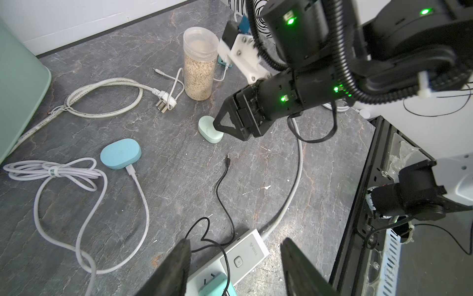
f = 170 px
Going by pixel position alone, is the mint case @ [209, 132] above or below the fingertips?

Above.

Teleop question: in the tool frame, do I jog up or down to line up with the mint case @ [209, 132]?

Down.

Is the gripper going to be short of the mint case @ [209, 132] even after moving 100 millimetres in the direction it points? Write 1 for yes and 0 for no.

1

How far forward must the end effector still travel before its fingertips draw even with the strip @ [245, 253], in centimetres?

10.4 centimetres.

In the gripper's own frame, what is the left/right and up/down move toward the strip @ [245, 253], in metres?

0.017 metres right and 0.173 metres down.

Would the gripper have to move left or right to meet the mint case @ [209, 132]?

Left.

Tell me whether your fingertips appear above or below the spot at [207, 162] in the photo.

Below.

